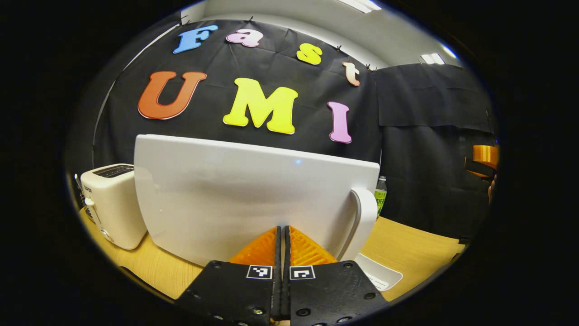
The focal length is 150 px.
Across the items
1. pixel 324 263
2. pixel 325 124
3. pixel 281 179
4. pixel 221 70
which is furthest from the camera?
pixel 325 124

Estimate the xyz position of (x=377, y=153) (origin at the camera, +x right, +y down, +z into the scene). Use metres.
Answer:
(0.649, -0.099, 0.902)

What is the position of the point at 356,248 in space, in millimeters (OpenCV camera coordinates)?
(85, 118, 137)

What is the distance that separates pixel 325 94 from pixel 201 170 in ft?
2.819

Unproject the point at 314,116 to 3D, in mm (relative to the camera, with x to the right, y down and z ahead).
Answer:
(144, -300, 728)

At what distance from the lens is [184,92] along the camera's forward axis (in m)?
0.428

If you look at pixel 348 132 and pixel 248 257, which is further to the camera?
pixel 348 132

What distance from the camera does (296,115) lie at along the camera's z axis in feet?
2.247

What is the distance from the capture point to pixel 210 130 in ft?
1.691

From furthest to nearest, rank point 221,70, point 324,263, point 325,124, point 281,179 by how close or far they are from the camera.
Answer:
1. point 325,124
2. point 221,70
3. point 281,179
4. point 324,263

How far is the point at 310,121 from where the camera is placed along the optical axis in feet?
2.354

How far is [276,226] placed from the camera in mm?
135

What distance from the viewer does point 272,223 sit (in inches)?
5.31

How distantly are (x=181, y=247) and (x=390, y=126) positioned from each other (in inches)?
48.17

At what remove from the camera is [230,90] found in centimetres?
53.9

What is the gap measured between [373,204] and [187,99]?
0.707m

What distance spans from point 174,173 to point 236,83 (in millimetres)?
641

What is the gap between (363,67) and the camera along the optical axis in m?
0.891

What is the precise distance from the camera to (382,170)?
2.896 ft

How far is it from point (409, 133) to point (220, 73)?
1.237m

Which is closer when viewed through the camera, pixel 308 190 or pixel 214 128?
pixel 308 190

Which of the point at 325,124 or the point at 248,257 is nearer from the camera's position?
the point at 248,257

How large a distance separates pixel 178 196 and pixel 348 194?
180mm
